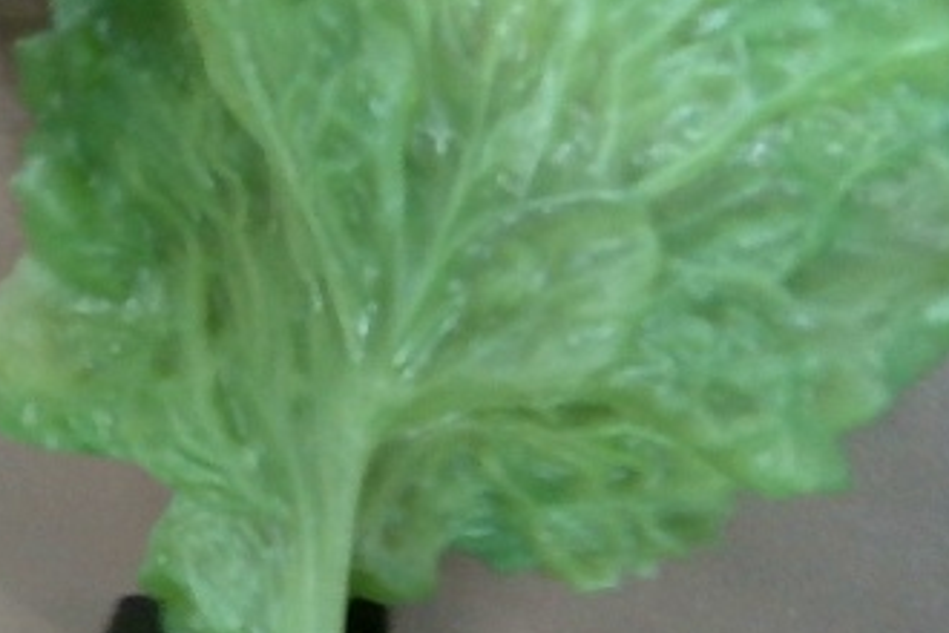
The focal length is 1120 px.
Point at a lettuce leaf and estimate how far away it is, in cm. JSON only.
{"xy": [521, 231], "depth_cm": 11.3}
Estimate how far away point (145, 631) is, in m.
0.14
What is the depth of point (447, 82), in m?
0.11
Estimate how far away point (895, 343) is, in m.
0.12
